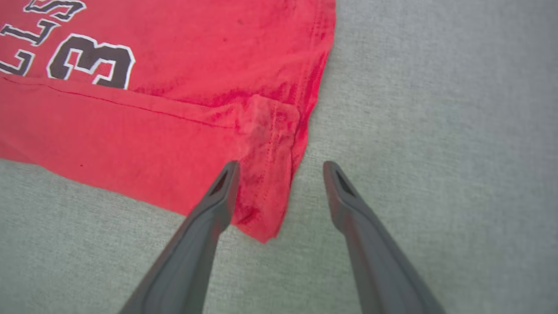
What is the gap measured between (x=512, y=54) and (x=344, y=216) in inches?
8.74

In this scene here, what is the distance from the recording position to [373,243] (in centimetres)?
6.8

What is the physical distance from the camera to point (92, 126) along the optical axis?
14.9cm

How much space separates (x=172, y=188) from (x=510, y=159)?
23.7cm

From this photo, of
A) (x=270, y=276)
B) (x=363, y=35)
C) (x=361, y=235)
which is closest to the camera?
(x=361, y=235)

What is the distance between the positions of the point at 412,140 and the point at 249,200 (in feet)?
0.39

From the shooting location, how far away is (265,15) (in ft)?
0.55

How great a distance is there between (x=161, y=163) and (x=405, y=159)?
16.5cm

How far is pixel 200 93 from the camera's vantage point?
5.97 inches

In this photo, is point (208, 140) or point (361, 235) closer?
point (361, 235)

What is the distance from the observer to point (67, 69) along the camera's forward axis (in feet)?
0.54

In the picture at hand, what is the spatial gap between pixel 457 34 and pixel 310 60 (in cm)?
13.4

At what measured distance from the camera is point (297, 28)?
0.526ft

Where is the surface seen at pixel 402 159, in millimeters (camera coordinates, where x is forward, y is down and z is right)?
(145, 4, 85)

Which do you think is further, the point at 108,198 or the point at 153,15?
the point at 153,15

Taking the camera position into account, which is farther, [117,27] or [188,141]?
[117,27]

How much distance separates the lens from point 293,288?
0.13 meters

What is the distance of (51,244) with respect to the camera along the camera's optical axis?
0.14m

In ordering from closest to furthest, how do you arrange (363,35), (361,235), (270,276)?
(361,235), (270,276), (363,35)

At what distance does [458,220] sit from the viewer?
0.449 ft

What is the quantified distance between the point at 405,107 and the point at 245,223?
0.453ft

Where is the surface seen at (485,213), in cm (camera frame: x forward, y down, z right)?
(13.8, 4.0, 14.0)

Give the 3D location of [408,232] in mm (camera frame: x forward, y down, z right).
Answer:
(136, 51, 84)
